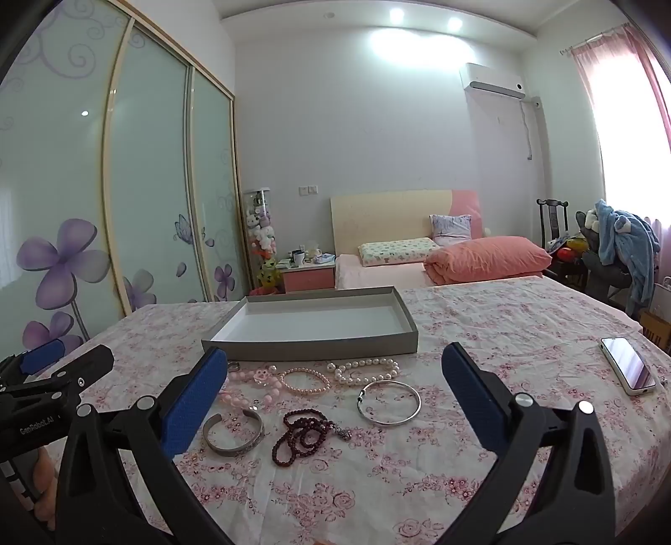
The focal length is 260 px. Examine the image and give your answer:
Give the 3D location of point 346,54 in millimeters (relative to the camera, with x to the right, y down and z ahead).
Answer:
(116, -2277, 1995)

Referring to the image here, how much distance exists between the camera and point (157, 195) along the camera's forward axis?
3.860 feet

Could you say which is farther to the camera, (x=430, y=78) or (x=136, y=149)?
(x=430, y=78)

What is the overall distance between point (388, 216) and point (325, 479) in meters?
2.334

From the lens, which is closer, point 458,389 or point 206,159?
point 458,389

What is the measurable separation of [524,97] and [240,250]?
12.108 feet

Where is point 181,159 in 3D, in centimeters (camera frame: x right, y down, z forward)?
(-103.1, -75.6, 140.0)

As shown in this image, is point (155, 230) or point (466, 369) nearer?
point (466, 369)

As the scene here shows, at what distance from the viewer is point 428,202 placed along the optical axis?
7.544 feet

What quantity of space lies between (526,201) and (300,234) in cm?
261.2

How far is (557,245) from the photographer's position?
1.736m

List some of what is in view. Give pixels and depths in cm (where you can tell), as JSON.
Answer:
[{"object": "wide silver cuff", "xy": [234, 434], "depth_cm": 21.8}, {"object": "pink pearl bracelet", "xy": [303, 382]}, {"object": "table", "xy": [503, 336], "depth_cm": 33.8}, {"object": "thin silver bangle", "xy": [389, 403]}, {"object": "white pearl strand", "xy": [365, 371]}, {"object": "phone", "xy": [628, 371]}]

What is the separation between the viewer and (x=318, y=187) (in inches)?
92.97

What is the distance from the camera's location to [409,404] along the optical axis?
9.75 inches

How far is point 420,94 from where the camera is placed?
6.857 ft

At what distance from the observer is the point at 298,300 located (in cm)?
54.8

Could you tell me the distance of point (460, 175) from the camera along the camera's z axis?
2290mm

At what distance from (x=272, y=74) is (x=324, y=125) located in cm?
86.5
